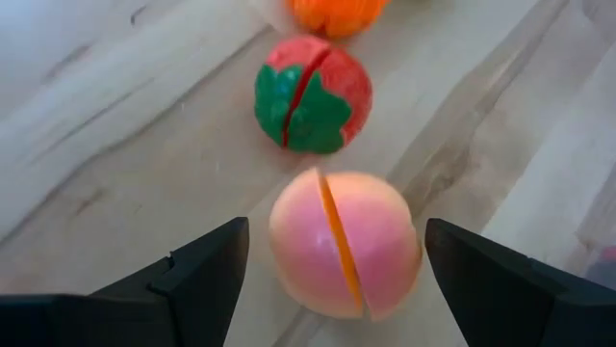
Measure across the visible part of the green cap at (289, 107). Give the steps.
Actual size ≈ 3.5 cm
Edge pixels: (255, 104), (351, 113)
Size in pixels = √((351 - 255)² + (113 - 104)²) = 96 px
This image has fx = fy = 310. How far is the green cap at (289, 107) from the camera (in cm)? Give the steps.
Distance = focal length × actual size / size in pixels = 310 × 3.5 / 96 = 11.3 cm
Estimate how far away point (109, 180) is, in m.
0.119
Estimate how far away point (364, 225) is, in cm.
9.4
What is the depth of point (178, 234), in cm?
12.2
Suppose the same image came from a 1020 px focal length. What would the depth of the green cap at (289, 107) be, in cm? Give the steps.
Distance = focal length × actual size / size in pixels = 1020 × 3.5 / 96 = 37.2 cm
